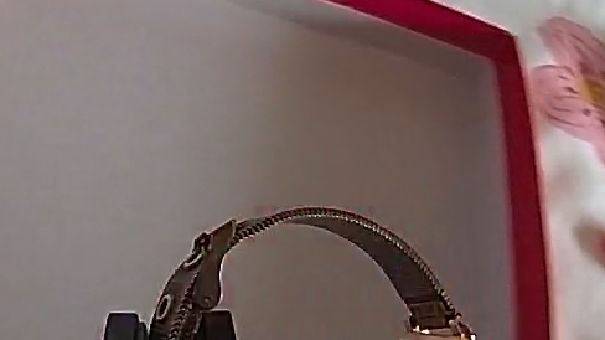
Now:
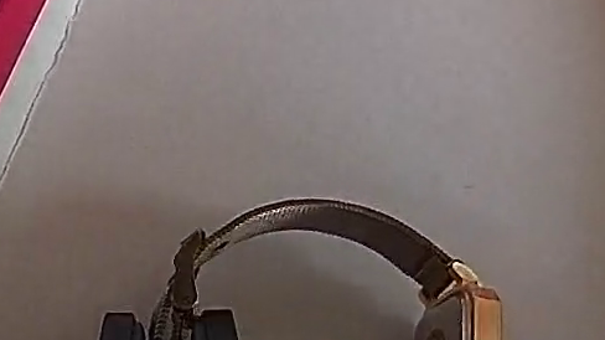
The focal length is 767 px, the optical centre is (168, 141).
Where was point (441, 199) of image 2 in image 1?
[111, 222]
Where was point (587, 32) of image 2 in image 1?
[264, 98]
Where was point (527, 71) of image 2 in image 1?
[200, 129]
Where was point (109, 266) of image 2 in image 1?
out of view
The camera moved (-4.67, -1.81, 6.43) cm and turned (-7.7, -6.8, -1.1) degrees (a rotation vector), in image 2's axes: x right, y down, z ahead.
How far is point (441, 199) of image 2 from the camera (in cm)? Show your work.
In image 1: (111, 222)
Lens distortion: too large to triangulate
Estimated depth: about 15.0 cm
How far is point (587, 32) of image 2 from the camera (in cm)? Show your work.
In image 1: (264, 98)
Lens distortion: too large to triangulate
Estimated depth: about 17.5 cm
